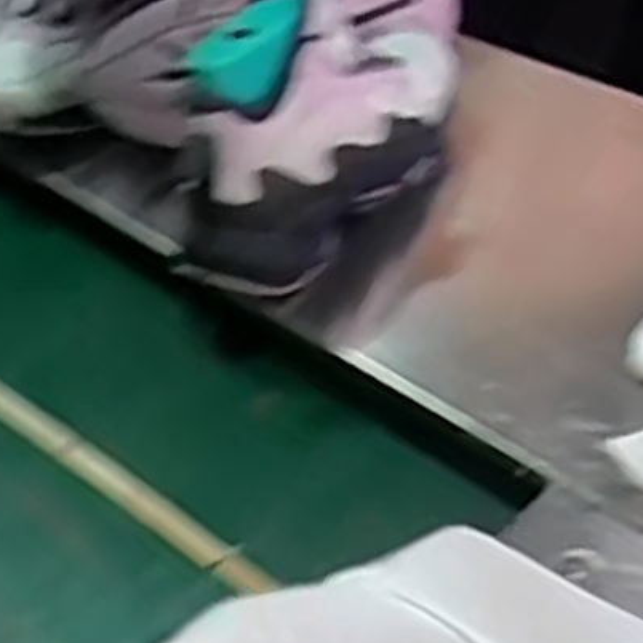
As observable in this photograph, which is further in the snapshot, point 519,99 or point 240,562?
point 519,99

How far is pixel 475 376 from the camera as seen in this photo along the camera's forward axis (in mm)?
573

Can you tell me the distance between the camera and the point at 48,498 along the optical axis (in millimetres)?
581

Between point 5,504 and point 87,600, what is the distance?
0.239 feet

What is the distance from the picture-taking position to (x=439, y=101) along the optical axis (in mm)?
691

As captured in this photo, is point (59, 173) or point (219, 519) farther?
point (59, 173)

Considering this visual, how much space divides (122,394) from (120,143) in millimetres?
154

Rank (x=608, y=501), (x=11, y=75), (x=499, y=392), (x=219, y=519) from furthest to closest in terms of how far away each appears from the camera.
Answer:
(x=11, y=75) → (x=219, y=519) → (x=499, y=392) → (x=608, y=501)

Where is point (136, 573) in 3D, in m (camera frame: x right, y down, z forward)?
(-0.085, 0.116, 0.552)

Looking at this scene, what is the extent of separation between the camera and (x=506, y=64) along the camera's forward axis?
76.2 cm

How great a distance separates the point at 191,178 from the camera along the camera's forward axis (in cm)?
57.8

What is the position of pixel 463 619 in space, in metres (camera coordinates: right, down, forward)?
(0.020, 0.043, 0.174)

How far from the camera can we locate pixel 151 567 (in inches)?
21.78

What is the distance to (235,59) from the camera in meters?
0.568

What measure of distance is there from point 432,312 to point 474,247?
0.176ft

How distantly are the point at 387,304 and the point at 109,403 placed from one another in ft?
0.553

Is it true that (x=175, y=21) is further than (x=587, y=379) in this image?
Yes

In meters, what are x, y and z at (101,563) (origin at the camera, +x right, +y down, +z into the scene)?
(-0.102, 0.112, 0.555)

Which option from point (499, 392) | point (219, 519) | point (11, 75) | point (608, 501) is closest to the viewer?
point (608, 501)

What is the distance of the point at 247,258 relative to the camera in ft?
1.986

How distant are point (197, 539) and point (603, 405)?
0.198m

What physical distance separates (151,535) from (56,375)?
0.177 meters

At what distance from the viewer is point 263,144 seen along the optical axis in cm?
58.4
